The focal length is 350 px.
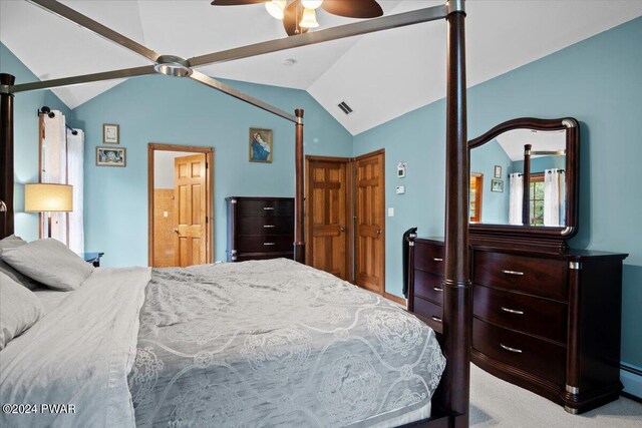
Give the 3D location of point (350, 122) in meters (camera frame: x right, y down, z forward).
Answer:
(0.46, -1.43, 5.47)

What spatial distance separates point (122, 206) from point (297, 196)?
111 inches

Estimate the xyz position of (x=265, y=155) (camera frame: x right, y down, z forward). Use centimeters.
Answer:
(-83, -87, 521)

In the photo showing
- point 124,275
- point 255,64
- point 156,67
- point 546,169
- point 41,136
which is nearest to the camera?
point 156,67

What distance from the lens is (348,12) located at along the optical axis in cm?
223

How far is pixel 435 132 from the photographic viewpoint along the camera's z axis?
13.1 feet

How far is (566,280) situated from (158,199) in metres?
6.38

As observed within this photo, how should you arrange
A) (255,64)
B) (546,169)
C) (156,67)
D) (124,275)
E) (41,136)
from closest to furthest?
(156,67) < (124,275) < (546,169) < (41,136) < (255,64)

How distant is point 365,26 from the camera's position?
62.1 inches

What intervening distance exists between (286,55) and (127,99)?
7.07 feet

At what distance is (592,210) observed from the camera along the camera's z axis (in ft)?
8.18

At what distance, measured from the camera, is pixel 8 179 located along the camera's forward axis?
89.8 inches

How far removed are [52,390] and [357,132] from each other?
518cm

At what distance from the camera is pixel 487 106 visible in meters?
3.36

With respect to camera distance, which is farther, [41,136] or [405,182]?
[405,182]

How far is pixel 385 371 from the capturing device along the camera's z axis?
50.6 inches

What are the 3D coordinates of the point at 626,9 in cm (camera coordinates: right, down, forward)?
(196, -131, 224)

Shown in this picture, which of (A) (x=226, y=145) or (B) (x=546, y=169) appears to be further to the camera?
(A) (x=226, y=145)

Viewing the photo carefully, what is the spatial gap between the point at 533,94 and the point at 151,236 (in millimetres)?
4558

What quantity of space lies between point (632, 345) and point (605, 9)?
2.21 m

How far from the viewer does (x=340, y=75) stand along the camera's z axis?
15.2ft

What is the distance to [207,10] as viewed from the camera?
3.11 m
